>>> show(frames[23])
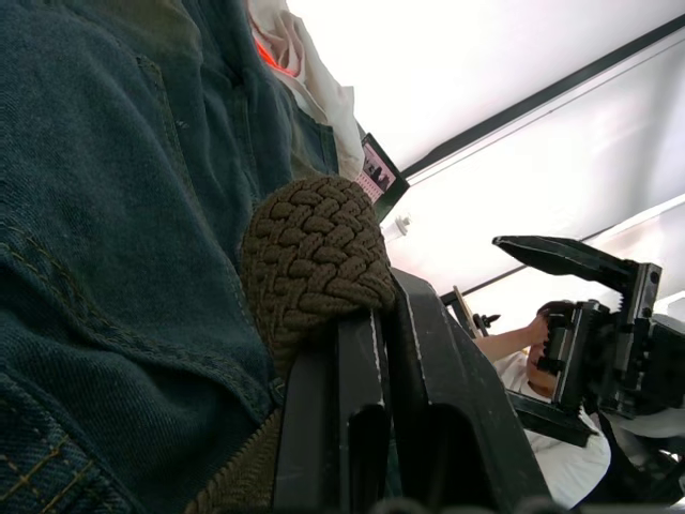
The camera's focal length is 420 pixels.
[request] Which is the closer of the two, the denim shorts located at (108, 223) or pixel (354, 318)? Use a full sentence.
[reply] The denim shorts located at (108, 223) and pixel (354, 318) differ in depth, and the closer of them is pixel (354, 318).
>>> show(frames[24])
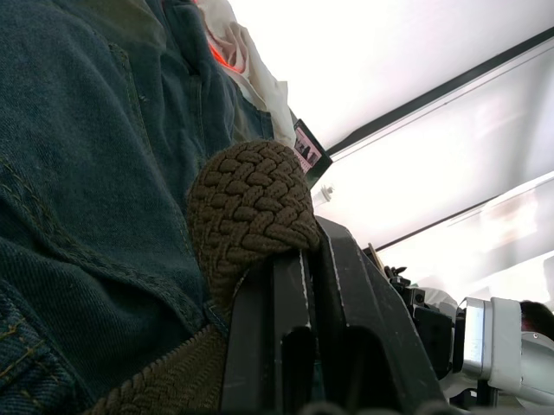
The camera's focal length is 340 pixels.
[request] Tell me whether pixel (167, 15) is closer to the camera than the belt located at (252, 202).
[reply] no
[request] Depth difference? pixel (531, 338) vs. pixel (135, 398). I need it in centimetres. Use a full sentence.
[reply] The depth of pixel (531, 338) exceeds that of pixel (135, 398) by 14.1 cm.
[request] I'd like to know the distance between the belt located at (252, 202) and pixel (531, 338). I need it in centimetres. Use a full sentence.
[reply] The estimated distance from pixel (531, 338) to the belt located at (252, 202) is 24.4 cm.
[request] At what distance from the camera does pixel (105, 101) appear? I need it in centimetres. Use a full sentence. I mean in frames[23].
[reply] The camera sees pixel (105, 101) at a depth of 17.0 cm.
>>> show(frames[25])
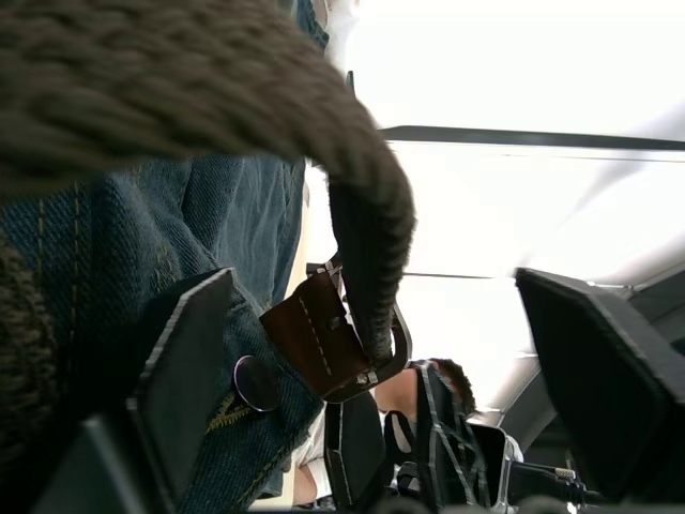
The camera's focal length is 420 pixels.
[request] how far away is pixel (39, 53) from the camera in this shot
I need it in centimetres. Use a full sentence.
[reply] The distance from the camera to pixel (39, 53) is 5.7 cm.
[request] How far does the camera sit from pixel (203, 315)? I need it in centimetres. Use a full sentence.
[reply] Judging by eye, pixel (203, 315) is 8.1 cm from the camera.
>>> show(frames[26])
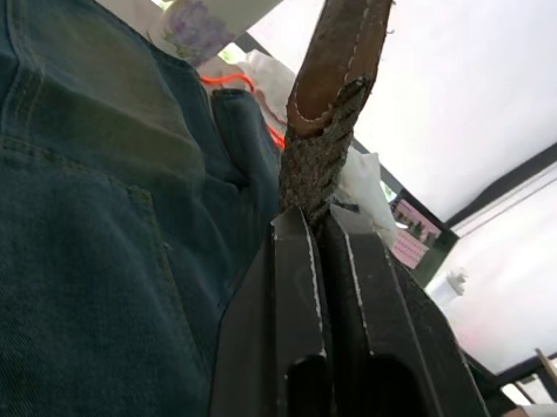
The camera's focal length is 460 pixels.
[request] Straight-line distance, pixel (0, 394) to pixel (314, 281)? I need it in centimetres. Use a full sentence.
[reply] A string stretched from pixel (0, 394) to pixel (314, 281) would measure 13.1 cm.
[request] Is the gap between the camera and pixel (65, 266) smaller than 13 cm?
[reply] no
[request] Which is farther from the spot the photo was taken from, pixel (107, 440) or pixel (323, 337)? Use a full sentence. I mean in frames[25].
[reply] Out of pixel (107, 440) and pixel (323, 337), the one further from the camera is pixel (323, 337).
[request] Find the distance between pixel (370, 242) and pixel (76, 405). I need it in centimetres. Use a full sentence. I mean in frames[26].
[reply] A straight line from pixel (370, 242) to pixel (76, 405) would be 13.9 cm long.
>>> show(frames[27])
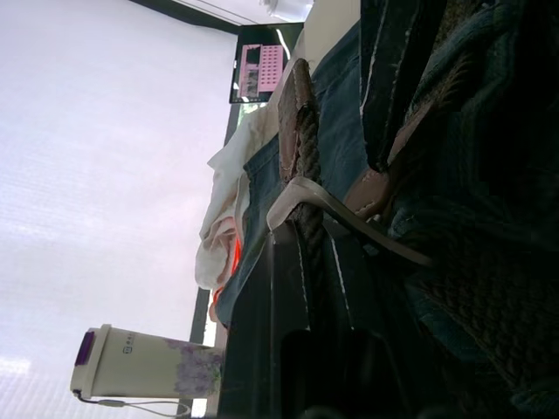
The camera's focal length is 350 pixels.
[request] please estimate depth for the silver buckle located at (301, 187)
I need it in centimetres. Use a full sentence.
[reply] From where the picture was taken, the silver buckle located at (301, 187) is about 9.1 cm away.
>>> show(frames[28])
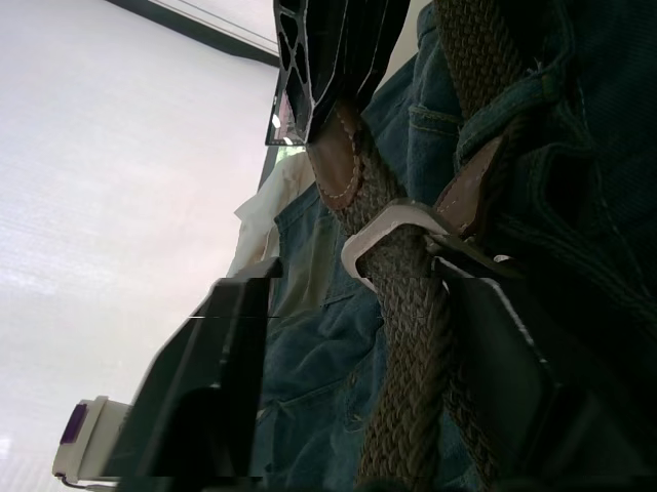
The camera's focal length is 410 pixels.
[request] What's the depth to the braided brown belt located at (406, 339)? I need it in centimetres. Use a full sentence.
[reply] Relative to the camera, the braided brown belt located at (406, 339) sits at a depth of 8.5 cm.
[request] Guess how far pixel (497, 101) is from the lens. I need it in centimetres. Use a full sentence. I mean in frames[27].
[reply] The distance from the camera to pixel (497, 101) is 10.8 cm.
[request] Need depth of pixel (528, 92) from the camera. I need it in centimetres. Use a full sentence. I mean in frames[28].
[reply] The depth of pixel (528, 92) is 12.4 cm.
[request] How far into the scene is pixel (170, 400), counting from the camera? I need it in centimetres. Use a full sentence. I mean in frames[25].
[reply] Seen from the camera, pixel (170, 400) lies at a depth of 6.6 cm.
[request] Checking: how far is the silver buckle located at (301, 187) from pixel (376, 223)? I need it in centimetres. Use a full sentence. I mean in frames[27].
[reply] As the crow flies, the silver buckle located at (301, 187) to pixel (376, 223) is 2.9 cm.
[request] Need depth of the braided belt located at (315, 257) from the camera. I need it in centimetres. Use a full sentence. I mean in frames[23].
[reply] The braided belt located at (315, 257) appears at a camera distance of 7.6 cm.
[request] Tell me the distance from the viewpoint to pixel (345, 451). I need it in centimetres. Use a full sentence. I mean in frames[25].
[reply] Along the camera's viewing axis, pixel (345, 451) is 17.7 cm out.
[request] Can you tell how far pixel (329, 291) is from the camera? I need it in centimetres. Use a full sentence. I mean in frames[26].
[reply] Along the camera's viewing axis, pixel (329, 291) is 7.5 cm out.
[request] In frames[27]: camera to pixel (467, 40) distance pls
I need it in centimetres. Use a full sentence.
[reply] The camera's distance to pixel (467, 40) comes out to 11.9 cm.
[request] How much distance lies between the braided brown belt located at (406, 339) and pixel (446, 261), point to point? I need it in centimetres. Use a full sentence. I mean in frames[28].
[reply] The segment joining the braided brown belt located at (406, 339) and pixel (446, 261) has a length of 1.8 cm.
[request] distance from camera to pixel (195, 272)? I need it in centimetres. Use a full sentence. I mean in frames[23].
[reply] Measured from the camera, pixel (195, 272) is 17.6 cm away.
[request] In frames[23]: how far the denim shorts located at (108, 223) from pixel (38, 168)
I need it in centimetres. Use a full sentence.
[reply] Measured in 3D, the distance from the denim shorts located at (108, 223) to pixel (38, 168) is 2.6 cm.
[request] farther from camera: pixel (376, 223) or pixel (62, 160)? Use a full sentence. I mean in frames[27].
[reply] Between pixel (376, 223) and pixel (62, 160), the object deeper in the scene is pixel (62, 160).
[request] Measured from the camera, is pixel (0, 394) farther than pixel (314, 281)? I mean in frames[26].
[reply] yes
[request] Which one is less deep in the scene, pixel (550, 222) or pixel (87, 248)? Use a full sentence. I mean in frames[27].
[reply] Looking at pixel (550, 222) and pixel (87, 248), the camera sits closer to pixel (550, 222).
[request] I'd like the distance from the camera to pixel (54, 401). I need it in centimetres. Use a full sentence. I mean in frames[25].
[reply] From where the picture was taken, pixel (54, 401) is about 7.1 cm away.
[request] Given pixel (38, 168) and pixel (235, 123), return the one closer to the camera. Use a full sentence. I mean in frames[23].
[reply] In the depth comparison of pixel (38, 168) and pixel (235, 123), the closer one is pixel (38, 168).
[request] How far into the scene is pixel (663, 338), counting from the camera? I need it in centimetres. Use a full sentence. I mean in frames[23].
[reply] Pixel (663, 338) lies at roughly 20.3 cm from the camera.
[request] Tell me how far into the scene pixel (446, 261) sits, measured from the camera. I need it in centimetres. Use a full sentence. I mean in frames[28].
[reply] Looking through the camera, pixel (446, 261) is about 8.3 cm away.
